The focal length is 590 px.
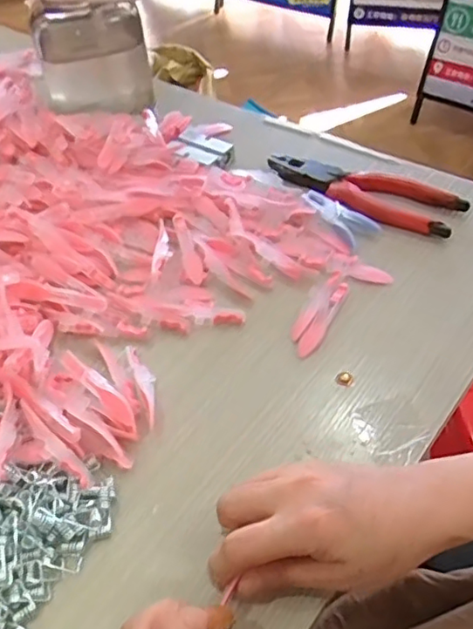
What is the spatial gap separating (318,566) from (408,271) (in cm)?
27.1

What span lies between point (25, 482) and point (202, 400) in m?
0.126

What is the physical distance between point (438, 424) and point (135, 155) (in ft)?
1.250

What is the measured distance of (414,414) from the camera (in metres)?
0.388

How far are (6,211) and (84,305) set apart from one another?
5.04 inches

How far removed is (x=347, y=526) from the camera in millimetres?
282

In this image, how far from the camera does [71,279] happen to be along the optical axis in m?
0.475

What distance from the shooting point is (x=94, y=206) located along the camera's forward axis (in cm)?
53.8

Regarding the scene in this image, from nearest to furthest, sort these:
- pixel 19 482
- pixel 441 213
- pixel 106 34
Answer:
pixel 19 482 < pixel 441 213 < pixel 106 34

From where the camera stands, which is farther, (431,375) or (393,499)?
(431,375)

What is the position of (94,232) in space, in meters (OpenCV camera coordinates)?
(-0.122, -0.067, 0.527)

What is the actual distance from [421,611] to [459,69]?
72.81 inches

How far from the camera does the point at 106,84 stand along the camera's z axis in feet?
2.187

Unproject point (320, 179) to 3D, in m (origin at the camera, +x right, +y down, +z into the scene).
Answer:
(0.077, -0.119, 0.555)

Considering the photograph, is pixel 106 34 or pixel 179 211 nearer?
pixel 179 211

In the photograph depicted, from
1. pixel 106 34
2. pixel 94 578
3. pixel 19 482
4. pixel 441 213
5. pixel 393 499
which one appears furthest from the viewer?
pixel 106 34

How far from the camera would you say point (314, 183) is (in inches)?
21.85

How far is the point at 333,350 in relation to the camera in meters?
0.427

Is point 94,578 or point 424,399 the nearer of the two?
point 94,578

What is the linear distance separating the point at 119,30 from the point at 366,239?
1.165 ft

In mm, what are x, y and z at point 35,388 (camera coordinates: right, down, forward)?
(-137, 52, 402)

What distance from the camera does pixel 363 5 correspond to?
2.410 m

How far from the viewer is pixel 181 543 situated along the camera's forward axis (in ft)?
1.122
